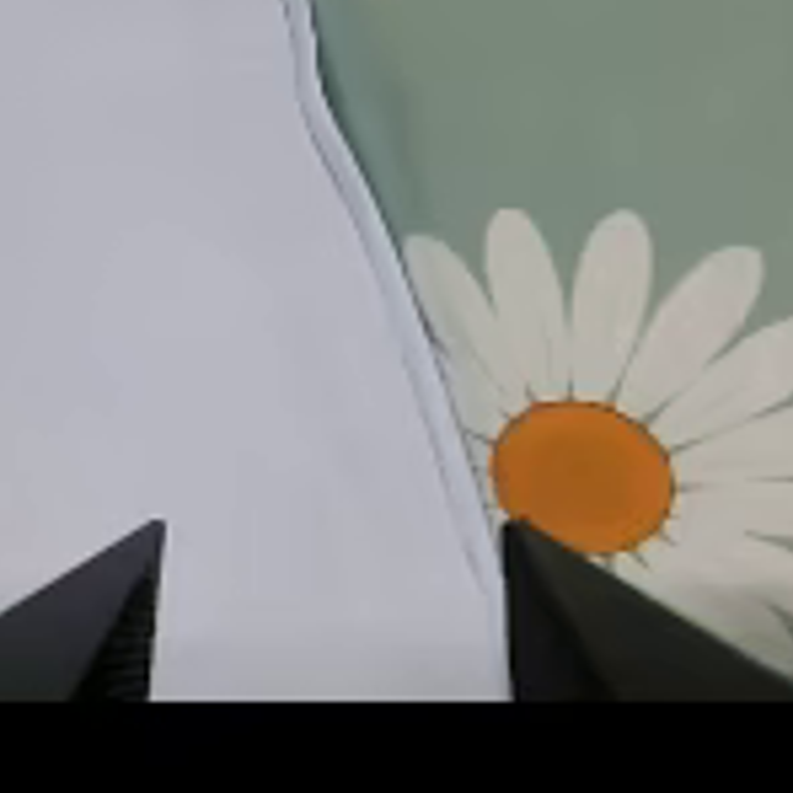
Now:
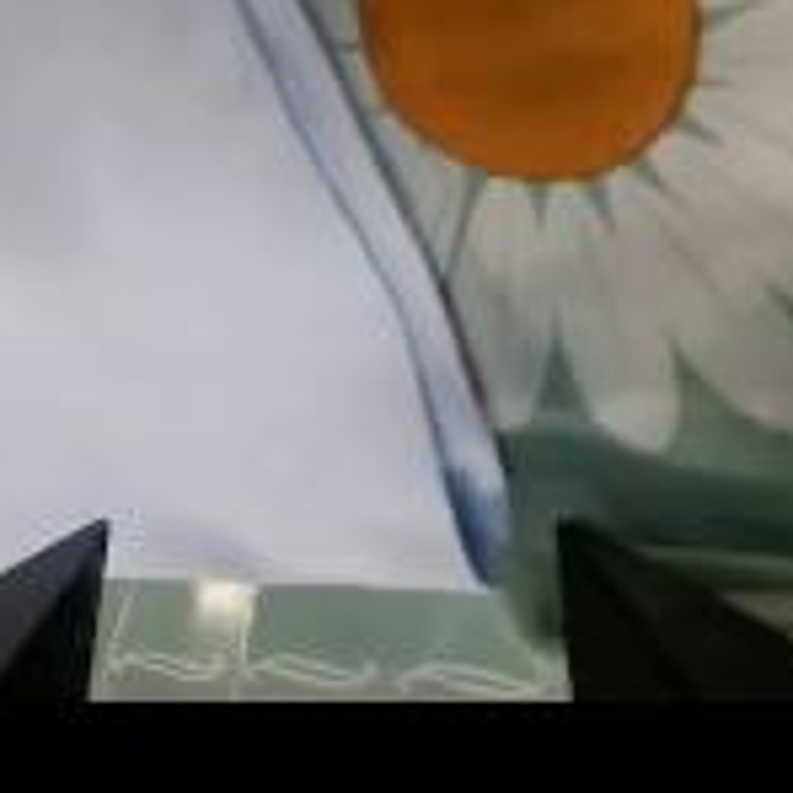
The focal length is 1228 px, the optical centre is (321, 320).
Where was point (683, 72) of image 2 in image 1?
[662, 510]
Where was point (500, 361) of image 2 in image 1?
hidden
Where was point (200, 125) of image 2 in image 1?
[380, 498]
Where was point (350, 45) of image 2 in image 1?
[485, 470]
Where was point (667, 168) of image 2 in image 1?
[648, 555]
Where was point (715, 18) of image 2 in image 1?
[682, 488]
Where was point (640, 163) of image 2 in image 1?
[633, 551]
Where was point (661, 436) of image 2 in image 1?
hidden
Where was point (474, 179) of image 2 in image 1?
hidden
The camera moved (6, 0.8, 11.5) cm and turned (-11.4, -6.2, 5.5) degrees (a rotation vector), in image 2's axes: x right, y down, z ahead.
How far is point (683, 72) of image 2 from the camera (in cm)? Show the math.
Same point in image 1: (662, 510)
Lens distortion: small
With the camera's turn undone = (662, 510) rotated by (11.4, 6.2, -5.5) degrees = (812, 226)
Shift in y = 226 − 72 = 154 px
Pixels from centre = 226 − 320 = -94 px
Depth = (focal length × move down − pixels from centre × move ahead) ÷ shift = (1228 × 0.8 − (-94) × 11.5) ÷ 154 = (982.4 − (-1081)) ÷ 154 = 2063.4 ÷ 154 = 13.4 cm
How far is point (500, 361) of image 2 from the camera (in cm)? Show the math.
Same point in image 1: hidden, so can't triangulate
Depth ≈ 17.0 cm
